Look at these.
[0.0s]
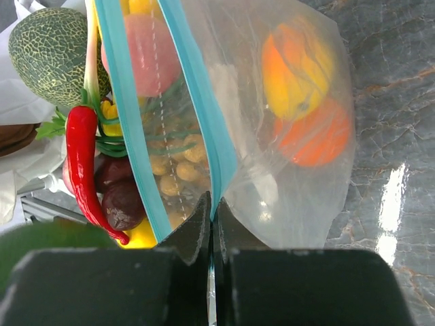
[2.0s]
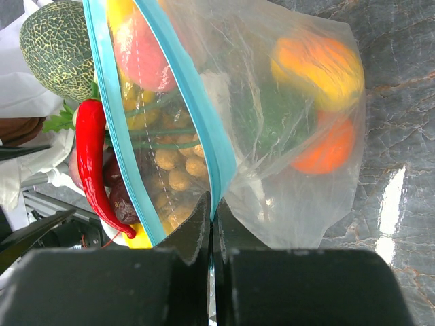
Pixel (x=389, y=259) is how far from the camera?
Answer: 30.9 centimetres.
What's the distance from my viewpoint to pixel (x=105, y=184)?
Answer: 29.7 centimetres.
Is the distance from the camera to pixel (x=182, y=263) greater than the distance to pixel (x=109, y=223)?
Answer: No.
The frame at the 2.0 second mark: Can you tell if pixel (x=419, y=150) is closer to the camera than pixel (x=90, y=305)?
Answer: No.
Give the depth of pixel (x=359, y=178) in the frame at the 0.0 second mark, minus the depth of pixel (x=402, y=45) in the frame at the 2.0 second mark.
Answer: 4.1 centimetres.
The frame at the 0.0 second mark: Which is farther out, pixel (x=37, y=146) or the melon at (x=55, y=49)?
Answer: Pixel (x=37, y=146).
